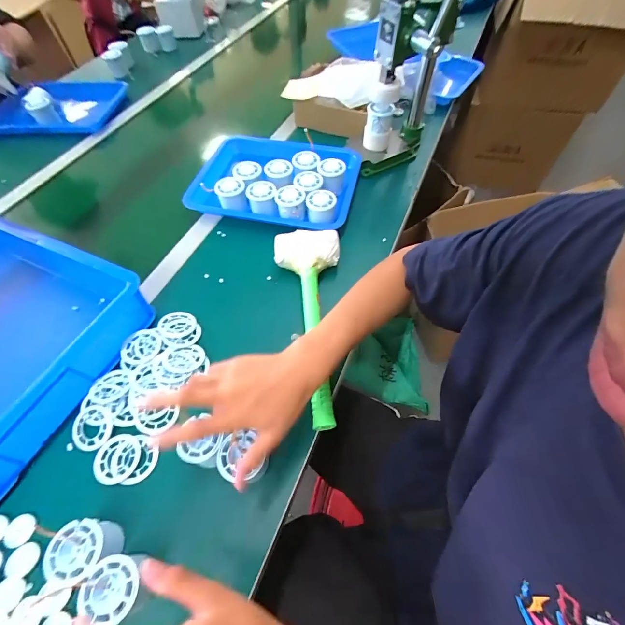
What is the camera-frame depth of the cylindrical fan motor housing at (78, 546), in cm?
35.8
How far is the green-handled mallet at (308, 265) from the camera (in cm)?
50.7
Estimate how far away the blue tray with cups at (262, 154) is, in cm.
70.3
